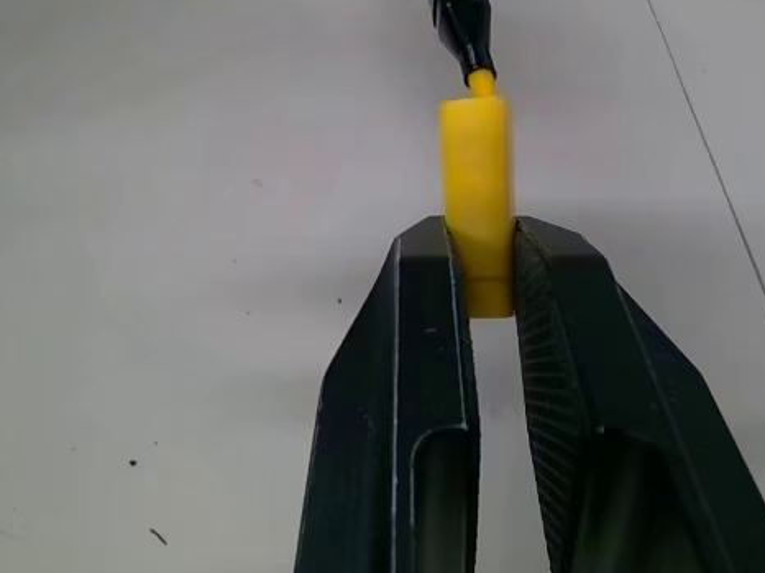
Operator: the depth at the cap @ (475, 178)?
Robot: 0.09 metres
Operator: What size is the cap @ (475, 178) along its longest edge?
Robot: 0.04 metres
